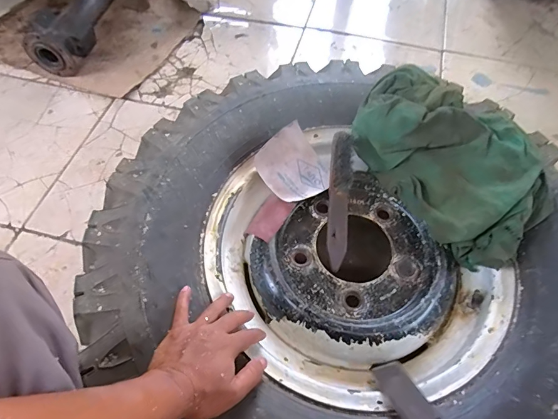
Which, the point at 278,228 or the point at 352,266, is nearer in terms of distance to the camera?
the point at 278,228

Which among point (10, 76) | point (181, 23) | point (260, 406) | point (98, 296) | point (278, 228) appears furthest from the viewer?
point (181, 23)

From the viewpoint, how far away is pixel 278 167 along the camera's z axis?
0.610 metres

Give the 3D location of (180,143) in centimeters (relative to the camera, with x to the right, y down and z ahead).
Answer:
(-15.8, -10.6, 60.7)

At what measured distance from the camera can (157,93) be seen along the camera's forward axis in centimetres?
99.0

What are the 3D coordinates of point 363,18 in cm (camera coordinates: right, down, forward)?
(31.2, -70.2, 139.1)

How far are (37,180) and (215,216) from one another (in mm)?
504

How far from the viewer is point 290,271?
556mm

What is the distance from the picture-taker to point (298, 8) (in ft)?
3.864

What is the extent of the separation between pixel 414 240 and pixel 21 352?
1.659 feet

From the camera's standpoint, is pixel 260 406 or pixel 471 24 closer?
pixel 260 406

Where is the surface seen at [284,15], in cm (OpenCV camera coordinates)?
(1.8, -60.0, 117.0)

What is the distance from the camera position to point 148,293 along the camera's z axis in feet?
1.570

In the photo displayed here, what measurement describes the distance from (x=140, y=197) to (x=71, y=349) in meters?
0.268

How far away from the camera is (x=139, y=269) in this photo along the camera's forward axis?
491mm

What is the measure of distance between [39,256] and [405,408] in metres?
0.688

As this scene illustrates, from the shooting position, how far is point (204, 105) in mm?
667

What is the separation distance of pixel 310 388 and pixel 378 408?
81 mm

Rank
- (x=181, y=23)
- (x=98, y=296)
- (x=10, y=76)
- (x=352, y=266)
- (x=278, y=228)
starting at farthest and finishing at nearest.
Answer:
1. (x=181, y=23)
2. (x=10, y=76)
3. (x=352, y=266)
4. (x=278, y=228)
5. (x=98, y=296)

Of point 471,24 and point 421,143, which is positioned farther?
point 471,24

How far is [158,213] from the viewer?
1.765 feet

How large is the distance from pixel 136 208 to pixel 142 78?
60.1cm

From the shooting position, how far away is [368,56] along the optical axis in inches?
43.28
